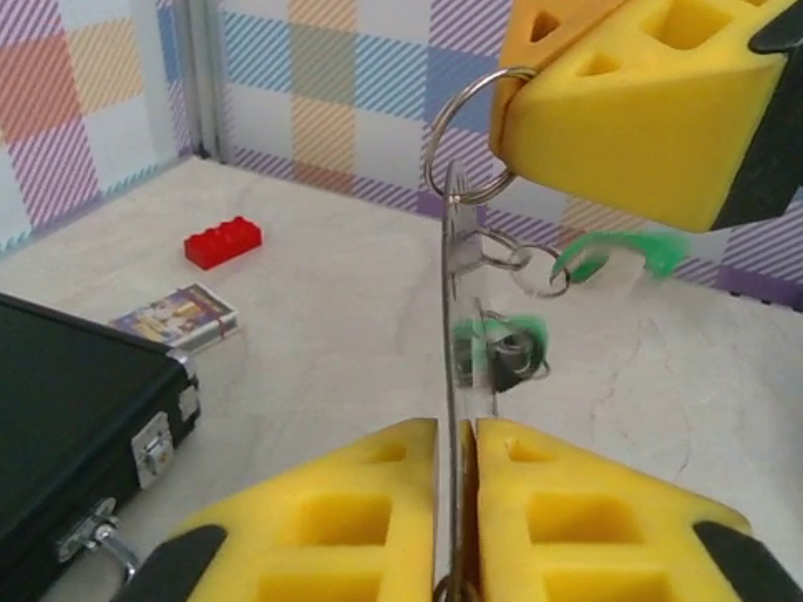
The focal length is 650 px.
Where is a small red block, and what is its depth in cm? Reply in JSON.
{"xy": [233, 237], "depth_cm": 60.5}
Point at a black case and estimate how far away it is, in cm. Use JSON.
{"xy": [40, 392], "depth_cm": 36.3}
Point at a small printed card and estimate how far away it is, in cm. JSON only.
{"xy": [188, 320], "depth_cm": 49.5}
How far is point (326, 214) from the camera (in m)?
0.695
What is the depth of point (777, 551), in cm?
38.4
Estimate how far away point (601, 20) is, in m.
0.100
